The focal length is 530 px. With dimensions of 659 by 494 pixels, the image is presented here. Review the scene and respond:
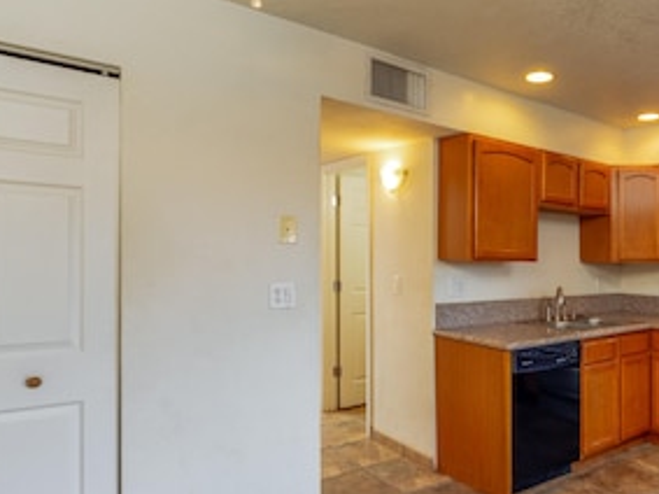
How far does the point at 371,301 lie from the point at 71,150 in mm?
2233

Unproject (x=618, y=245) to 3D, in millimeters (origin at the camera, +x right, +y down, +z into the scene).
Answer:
(2306, -11, 3736)

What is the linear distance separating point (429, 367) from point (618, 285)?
211cm

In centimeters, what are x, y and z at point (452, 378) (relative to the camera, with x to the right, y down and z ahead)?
(80, 83, 317)

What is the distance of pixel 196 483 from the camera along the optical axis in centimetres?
247

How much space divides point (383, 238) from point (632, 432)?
2.28m

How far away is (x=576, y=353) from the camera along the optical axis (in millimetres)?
2995

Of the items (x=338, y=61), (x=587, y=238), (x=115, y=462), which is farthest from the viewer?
(x=587, y=238)

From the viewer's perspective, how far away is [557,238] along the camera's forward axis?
12.9ft

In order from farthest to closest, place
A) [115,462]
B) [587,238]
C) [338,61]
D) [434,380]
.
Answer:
[587,238], [434,380], [338,61], [115,462]

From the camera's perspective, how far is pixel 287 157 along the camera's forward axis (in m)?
2.68

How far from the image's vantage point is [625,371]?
323 centimetres

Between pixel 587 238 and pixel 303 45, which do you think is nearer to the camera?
pixel 303 45

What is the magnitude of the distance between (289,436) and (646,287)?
3.24m

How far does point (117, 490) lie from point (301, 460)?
755 millimetres

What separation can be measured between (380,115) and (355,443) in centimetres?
243

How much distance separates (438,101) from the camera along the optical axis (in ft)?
10.2

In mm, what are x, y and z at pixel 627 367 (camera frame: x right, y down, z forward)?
(2099, 850, 3246)

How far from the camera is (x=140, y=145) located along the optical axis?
2.46 meters

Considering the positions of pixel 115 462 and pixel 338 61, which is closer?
pixel 115 462

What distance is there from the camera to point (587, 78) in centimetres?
298

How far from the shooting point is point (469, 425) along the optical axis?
3.03m
